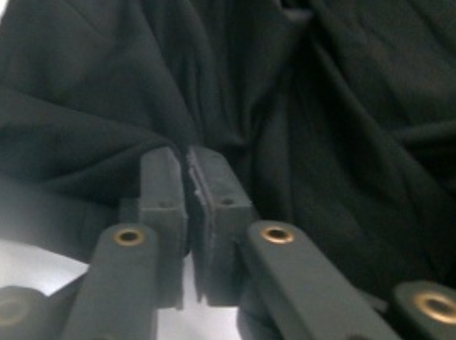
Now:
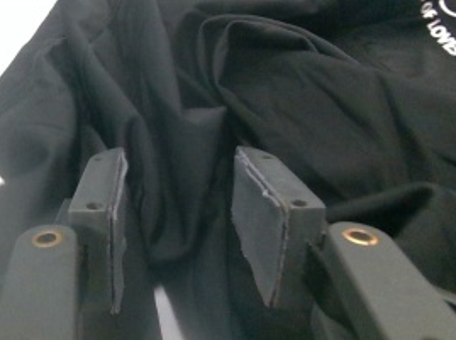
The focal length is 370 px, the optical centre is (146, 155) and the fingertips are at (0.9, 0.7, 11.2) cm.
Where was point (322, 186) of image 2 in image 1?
[394, 105]
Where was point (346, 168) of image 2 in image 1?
[425, 89]
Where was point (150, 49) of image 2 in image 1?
out of view
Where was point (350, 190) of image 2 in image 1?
[423, 113]
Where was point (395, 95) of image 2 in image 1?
out of view
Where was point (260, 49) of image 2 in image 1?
out of view
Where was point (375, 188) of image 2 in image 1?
[451, 114]
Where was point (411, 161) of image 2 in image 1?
out of view
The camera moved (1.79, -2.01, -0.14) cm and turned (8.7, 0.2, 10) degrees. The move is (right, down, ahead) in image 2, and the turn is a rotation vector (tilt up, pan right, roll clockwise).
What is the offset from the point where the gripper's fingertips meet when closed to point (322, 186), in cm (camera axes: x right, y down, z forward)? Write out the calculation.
In image 1: (394, 105)
Lens distortion: small
Without the rotation = (394, 105) rotated by (-8.7, -0.2, -10) degrees = (380, 120)
Disparity in y = 120 - 186 = -66 px
Pixels from centre = 120 - 155 = -35 px
Depth = (focal length × move down - pixels from centre × move ahead) / disparity = (370 × (-2.01) - (-35) × (-0.14)) / (-66) = (-743.7 - 4.9) / (-66) = -748.6 / (-66) = 11.3 cm
Right of the camera = (x - centre x) × depth / focal length = (322 - 146) × 11.3 / 370 = 5.4 cm
Down from the camera = (y - centre y) × depth / focal length = (186 - 155) × 11.3 / 370 = 0.9 cm
From the fingertips = (right, down, depth) - fingertips = (5.4, 0.9, 11.3) - (0.9, 0.7, 11.2) = (4.5, 0.2, 0.1) cm
Between the fingers? maybe
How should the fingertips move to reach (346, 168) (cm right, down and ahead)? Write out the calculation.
In image 1: (425, 89)
Lens distortion: small
Without the rotation = (425, 89) rotated by (-8.7, -0.2, -10) degrees = (406, 100)
Disparity in y = 100 - 168 = -68 px
Pixels from centre = 100 - 155 = -55 px
Depth = (focal length × move down - pixels from centre × move ahead) / disparity = (370 × (-2.01) - (-55) × (-0.14)) / (-68) = (-743.7 - 7.7) / (-68) = -751.4 / (-68) = 11.0 cm
Right of the camera = (x - centre x) × depth / focal length = (346 - 146) × 11.0 / 370 = 5.9 cm
Down from the camera = (y - centre y) × depth / focal length = (168 - 155) × 11.0 / 370 = 0.4 cm
From the fingertips = (right, down, depth) - fingertips = (5.9, 0.4, 11.0) - (0.9, 0.7, 11.2) = (5.0, -0.3, -0.2) cm
Between the fingers? no
